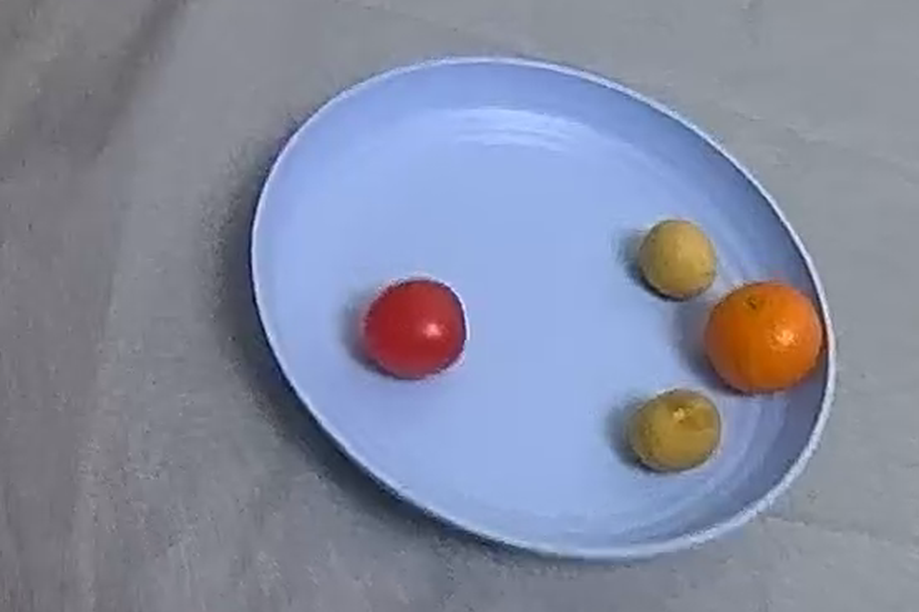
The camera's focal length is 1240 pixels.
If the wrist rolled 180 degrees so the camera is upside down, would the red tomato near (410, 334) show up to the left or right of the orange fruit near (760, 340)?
right
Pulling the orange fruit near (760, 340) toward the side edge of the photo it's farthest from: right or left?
left
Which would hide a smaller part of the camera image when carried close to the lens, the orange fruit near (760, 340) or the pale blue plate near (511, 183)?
the orange fruit
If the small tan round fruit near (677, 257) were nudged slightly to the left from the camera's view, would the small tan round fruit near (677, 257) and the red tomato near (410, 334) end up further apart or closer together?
closer together
